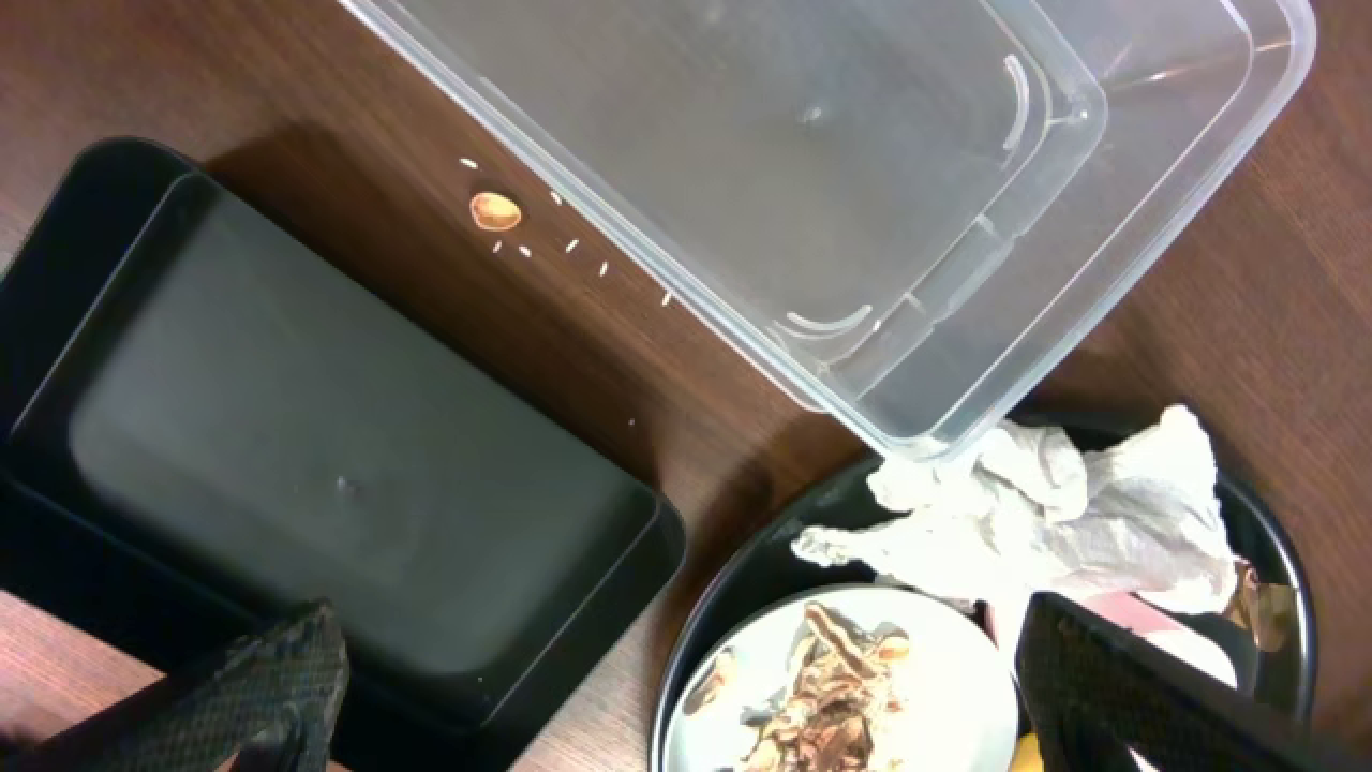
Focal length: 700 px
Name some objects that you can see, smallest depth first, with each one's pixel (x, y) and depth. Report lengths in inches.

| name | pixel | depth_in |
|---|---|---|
| black plastic container | [213, 429] | 12.1 |
| clear plastic container | [905, 215] | 12.3 |
| crumpled white tissue | [1021, 513] | 12.5 |
| black round tray | [764, 571] | 13.4 |
| brown food scrap | [819, 620] | 13.7 |
| brown food scrap | [721, 676] | 13.8 |
| brown food scrap | [845, 687] | 13.9 |
| brown food scrap | [888, 650] | 14.0 |
| white bowl | [963, 710] | 14.4 |

